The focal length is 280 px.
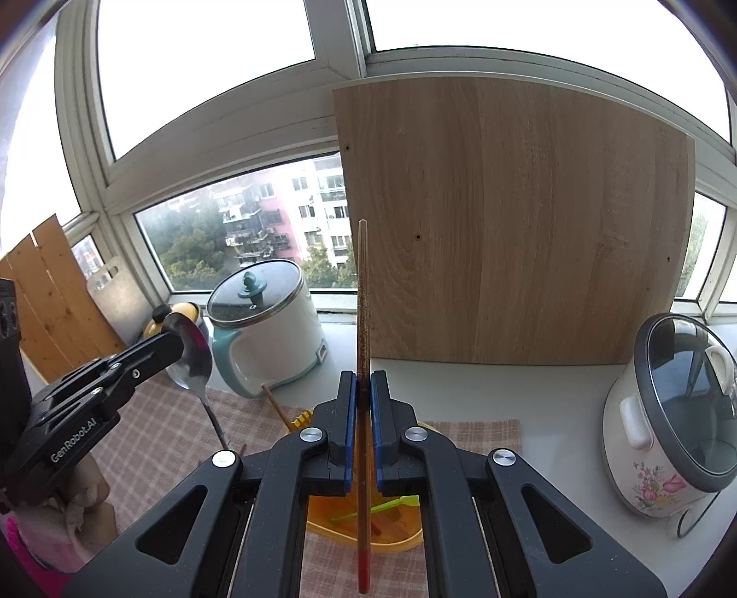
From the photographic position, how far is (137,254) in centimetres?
60.6

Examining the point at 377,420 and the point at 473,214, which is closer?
the point at 377,420

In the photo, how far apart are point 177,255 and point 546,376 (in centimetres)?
87.3

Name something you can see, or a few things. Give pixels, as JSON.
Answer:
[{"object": "brown chopstick", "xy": [362, 294]}, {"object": "floral rice cooker", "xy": [673, 423]}]

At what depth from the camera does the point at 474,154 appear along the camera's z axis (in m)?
0.28

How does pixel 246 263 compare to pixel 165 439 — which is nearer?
pixel 165 439

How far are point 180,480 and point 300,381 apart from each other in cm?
27.2

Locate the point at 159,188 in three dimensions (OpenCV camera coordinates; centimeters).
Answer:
(-42.0, -24.2, 43.5)

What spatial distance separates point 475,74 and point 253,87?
30.2 cm

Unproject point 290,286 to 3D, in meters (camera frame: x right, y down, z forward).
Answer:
(-0.106, -0.029, 0.406)

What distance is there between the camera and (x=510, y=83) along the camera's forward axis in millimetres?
214

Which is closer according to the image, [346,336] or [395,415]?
[395,415]

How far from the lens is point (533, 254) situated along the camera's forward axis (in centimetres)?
31.3

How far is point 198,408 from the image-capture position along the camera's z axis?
42.3 cm

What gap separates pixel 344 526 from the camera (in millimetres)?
251

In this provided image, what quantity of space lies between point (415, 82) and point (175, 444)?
2.077 ft

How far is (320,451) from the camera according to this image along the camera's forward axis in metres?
0.07

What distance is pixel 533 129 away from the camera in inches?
9.26
